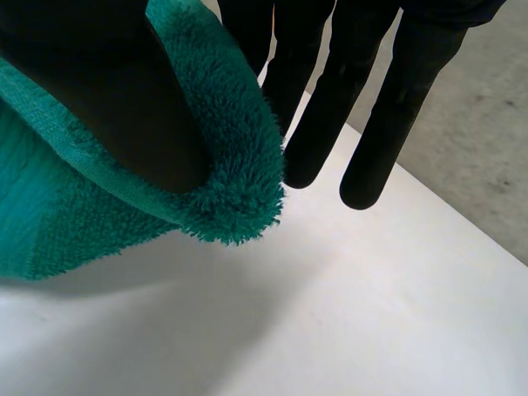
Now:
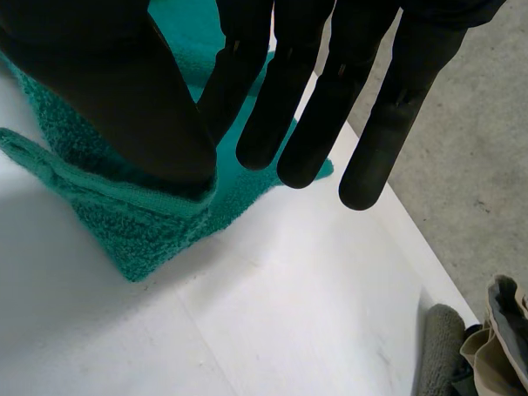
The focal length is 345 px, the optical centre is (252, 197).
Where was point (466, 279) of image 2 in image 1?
out of view
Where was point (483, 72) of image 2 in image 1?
out of view
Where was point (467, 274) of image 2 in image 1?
out of view
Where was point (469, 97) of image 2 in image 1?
out of view
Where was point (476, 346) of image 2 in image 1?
out of view
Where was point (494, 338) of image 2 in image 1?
out of view
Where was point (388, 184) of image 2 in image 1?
[520, 262]
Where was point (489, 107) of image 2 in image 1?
out of view
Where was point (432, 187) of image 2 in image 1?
out of view
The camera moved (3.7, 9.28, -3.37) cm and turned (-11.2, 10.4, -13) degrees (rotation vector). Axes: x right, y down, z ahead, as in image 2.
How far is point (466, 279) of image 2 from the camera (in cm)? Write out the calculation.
In image 1: out of view, so can't triangulate
Depth by eye ≈ 61.1 cm
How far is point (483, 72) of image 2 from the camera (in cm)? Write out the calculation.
In image 1: out of view, so can't triangulate
Depth by eye ≈ 53.1 cm
